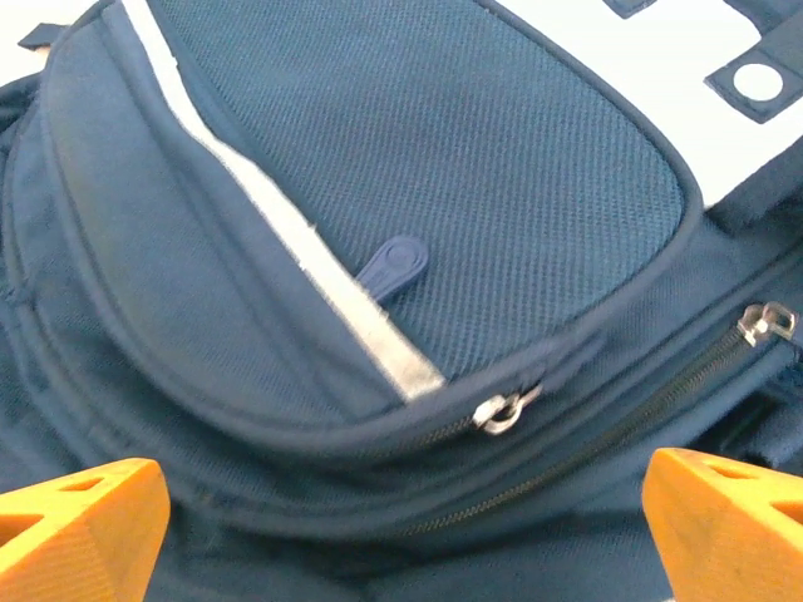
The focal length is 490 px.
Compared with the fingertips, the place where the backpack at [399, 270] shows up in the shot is higher.
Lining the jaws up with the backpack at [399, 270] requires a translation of 2 millimeters left and 25 millimeters up.
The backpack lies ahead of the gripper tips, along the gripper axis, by 45 millimeters.
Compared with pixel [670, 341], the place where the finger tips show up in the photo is lower.
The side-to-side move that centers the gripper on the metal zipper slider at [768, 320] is 98 millimeters right.
